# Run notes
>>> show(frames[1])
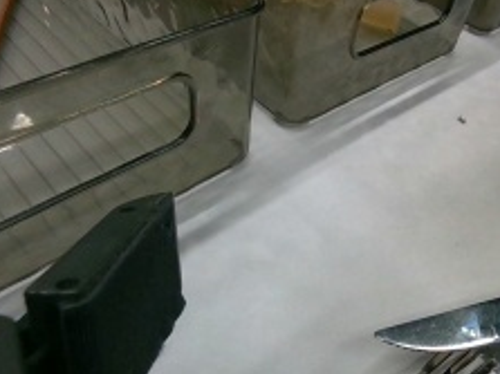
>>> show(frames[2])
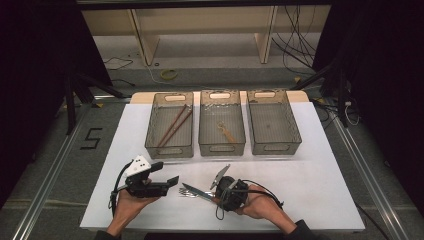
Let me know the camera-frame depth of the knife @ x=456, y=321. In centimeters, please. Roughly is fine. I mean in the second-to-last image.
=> Approximately 17cm.
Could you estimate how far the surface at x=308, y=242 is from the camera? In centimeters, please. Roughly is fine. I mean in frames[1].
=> Its depth is about 20cm.
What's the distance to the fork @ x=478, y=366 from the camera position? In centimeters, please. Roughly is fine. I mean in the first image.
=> 16cm or so.
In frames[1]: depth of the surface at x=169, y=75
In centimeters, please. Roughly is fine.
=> About 16cm.
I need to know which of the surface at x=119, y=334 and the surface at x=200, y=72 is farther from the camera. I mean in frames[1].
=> The surface at x=200, y=72 is the more distant one.
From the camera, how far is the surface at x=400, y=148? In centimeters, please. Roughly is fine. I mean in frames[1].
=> Looks like 24cm.
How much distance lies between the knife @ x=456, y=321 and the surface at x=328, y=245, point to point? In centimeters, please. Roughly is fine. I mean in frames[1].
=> The distance is about 6cm.
